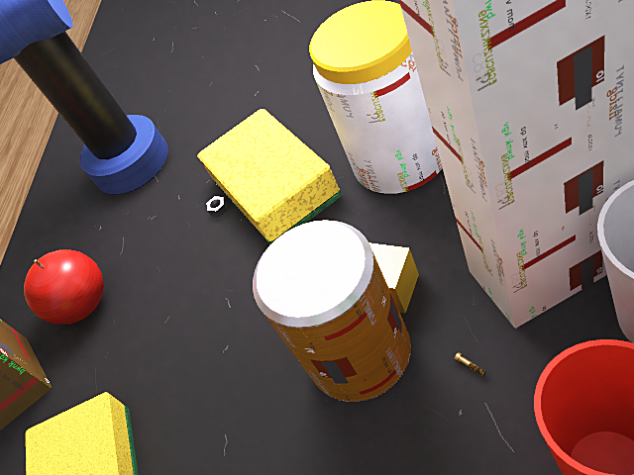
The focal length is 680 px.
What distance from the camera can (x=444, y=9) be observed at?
26.7 cm

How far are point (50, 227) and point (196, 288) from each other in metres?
0.203

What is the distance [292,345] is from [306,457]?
88 mm

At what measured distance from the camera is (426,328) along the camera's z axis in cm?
46.7

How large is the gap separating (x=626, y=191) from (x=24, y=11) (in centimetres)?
44.6

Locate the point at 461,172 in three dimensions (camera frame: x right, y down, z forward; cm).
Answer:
(7.9, -3.5, 36.8)

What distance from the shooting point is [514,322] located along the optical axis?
1.441 ft

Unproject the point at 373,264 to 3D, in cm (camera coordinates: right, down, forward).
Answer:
(3.2, 1.5, 38.2)

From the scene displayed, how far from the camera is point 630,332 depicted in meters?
0.403

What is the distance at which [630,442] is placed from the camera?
1.243 ft

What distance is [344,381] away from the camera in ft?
1.387

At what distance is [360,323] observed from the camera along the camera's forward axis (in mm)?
382

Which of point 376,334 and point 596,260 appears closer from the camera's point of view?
point 376,334

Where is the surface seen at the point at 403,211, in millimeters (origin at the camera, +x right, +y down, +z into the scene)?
(69, -21, 536)

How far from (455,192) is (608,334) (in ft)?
0.445

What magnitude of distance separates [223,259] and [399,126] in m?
0.188

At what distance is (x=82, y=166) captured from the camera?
0.653 m

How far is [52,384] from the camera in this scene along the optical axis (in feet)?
1.785

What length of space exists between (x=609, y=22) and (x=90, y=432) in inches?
15.87
